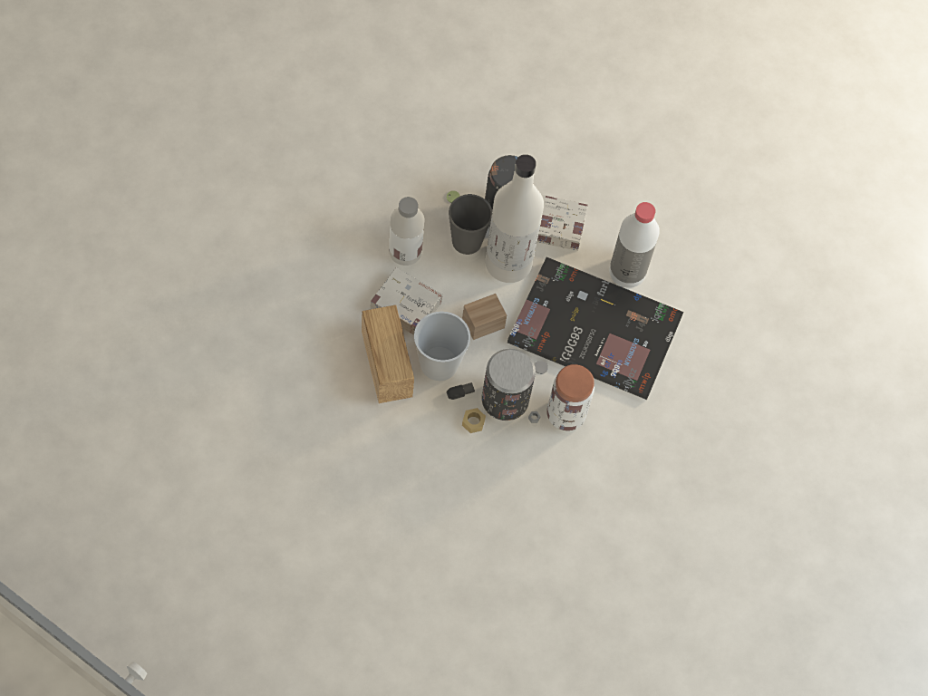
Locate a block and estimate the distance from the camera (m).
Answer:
[387, 353], 2.736 m

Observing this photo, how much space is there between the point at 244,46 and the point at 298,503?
32.75 inches

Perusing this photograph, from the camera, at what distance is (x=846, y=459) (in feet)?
9.13

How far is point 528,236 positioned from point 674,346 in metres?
0.30

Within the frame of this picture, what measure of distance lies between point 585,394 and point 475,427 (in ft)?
0.62

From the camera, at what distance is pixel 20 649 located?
2308 mm

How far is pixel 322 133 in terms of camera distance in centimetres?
298.5

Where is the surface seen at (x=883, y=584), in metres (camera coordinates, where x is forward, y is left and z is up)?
(2.698, -0.627, -0.355)

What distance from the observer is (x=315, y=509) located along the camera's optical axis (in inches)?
106.10

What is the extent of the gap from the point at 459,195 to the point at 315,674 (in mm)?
829

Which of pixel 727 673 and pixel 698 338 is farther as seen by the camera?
pixel 698 338

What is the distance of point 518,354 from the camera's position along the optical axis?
270.6cm

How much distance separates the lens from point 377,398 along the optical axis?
9.115 feet

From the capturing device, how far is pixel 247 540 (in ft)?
8.75

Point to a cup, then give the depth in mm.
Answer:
[441,344], 2816 mm

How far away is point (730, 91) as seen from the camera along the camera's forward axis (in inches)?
120.92

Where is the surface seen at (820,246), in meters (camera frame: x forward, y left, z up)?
(2.948, -0.583, 0.165)
